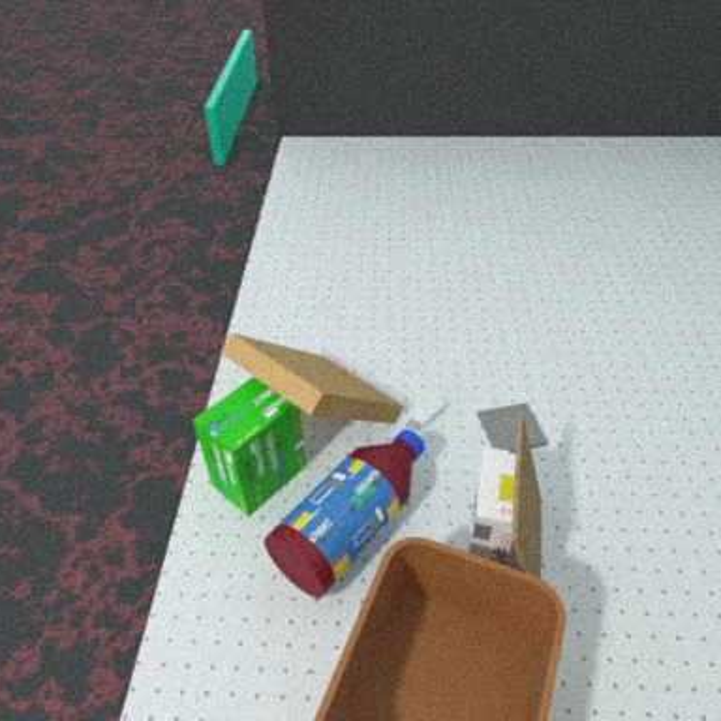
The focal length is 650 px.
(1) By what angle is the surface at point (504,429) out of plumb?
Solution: 90°
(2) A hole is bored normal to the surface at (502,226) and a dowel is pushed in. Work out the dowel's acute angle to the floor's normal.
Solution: 0°
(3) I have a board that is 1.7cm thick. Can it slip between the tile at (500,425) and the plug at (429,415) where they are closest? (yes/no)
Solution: Yes
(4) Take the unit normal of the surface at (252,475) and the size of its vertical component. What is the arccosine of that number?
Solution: 90°
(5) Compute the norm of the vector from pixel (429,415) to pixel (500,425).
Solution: 7.5cm
